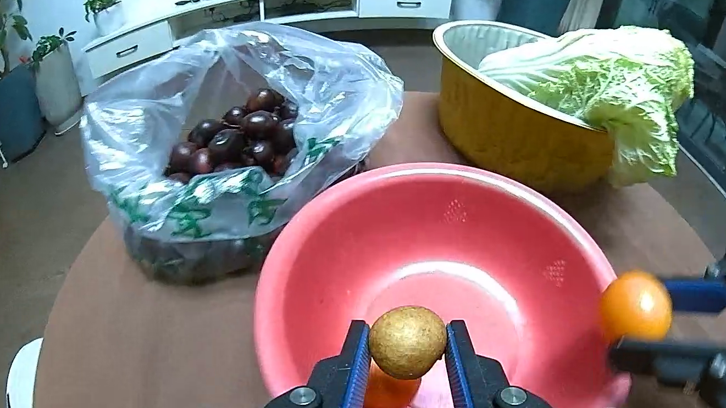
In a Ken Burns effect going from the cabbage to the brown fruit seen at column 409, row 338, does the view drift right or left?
left
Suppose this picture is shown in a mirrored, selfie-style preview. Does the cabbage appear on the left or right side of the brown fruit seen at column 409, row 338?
left
